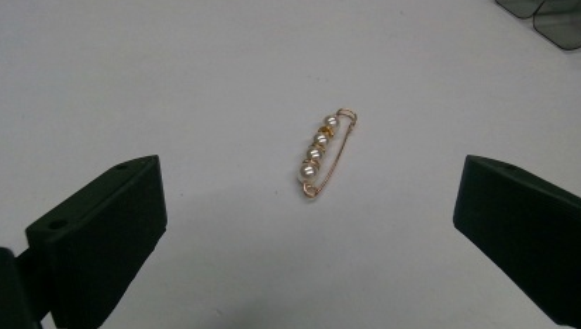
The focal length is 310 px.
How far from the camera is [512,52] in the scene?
0.968 feet

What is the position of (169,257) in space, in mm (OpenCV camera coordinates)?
(-55, 42, 138)

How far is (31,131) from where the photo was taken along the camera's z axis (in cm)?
17.0

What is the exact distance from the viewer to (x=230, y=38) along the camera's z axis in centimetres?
25.1

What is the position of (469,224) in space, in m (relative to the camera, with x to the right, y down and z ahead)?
(0.052, 0.017, 0.089)

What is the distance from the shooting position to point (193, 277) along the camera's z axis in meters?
0.134

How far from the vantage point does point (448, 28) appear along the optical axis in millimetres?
309

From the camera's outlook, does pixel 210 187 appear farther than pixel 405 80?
No

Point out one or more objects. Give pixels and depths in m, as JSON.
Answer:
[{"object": "gold safety-pin brooch", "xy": [327, 153], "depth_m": 0.188}, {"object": "box", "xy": [547, 14], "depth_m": 0.341}]

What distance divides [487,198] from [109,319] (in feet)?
0.463

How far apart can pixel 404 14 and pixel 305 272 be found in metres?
0.291

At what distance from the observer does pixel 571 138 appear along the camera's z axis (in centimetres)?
22.6

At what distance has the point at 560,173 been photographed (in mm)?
202

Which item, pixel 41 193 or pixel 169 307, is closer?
pixel 169 307

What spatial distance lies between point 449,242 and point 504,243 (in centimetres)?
9.0

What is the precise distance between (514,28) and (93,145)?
0.412 metres

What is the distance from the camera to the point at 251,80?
222 mm

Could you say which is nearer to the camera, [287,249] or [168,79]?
[287,249]
